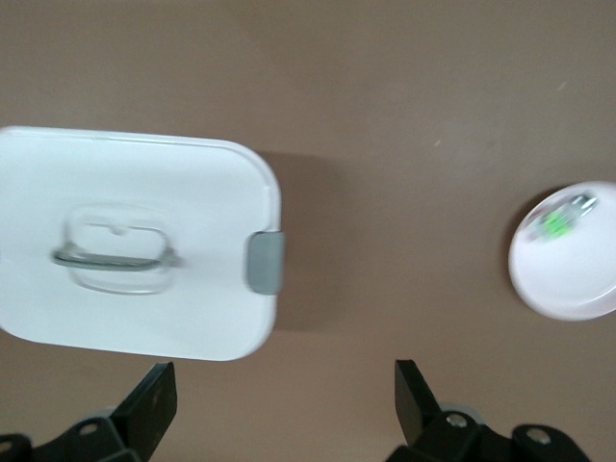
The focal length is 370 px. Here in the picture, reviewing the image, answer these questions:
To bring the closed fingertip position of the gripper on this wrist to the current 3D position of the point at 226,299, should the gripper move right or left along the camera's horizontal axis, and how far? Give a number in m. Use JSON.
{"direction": "left", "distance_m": 0.078}

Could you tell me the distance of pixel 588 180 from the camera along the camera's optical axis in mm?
492

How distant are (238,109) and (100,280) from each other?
0.278 m

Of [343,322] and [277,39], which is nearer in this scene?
[277,39]

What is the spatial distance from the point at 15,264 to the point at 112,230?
120mm

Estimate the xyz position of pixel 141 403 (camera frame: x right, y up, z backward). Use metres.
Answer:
(-0.054, -0.055, -0.119)

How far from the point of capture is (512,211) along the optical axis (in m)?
0.506

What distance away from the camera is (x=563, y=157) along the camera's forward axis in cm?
48.9

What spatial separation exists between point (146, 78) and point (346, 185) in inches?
12.29

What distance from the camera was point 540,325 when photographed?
0.532 m

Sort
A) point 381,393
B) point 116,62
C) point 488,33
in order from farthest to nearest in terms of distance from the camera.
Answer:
point 381,393
point 116,62
point 488,33

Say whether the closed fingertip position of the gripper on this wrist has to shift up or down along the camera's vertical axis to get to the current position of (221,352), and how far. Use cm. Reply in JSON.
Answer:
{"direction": "down", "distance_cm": 7.2}

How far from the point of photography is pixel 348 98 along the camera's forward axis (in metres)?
0.496

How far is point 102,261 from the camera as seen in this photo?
0.393m

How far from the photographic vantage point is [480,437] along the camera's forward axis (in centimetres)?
9.8

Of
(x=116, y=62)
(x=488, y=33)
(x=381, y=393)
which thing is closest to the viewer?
(x=488, y=33)

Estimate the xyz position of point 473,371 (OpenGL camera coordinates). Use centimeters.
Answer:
(24.3, -20.7, -55.2)

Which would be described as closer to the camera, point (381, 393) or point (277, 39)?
point (277, 39)

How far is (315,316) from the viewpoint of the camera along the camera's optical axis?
0.555 metres

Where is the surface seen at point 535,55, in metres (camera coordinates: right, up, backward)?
(0.287, 0.225, -0.469)

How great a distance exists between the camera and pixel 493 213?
509 mm

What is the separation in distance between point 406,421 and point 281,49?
48.0 cm

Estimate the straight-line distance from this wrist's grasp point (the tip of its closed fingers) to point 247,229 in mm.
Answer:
230

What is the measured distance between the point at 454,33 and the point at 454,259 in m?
0.298

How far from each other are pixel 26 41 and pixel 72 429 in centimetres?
61.5

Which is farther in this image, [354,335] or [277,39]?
[354,335]

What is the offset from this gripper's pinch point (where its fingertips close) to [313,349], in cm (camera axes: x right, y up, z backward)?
(1.6, -11.9, -40.2)
